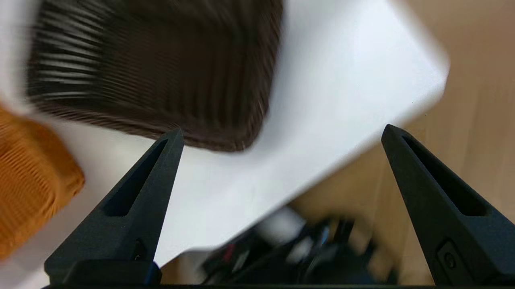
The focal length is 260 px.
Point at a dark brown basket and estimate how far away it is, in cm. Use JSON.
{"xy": [149, 66], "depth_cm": 39.2}
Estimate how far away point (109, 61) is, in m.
0.397
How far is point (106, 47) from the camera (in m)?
0.397
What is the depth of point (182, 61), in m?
0.386
